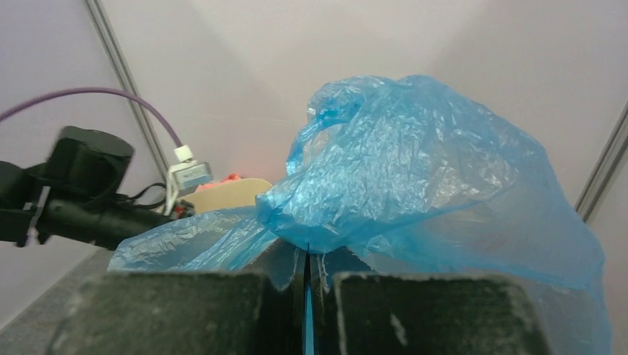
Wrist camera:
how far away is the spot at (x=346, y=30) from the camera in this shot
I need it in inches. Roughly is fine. around 26 inches
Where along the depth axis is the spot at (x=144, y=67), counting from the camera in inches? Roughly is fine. around 36 inches
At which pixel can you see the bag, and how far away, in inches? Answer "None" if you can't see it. (x=415, y=170), 4 inches
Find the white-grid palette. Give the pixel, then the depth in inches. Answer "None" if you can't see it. None
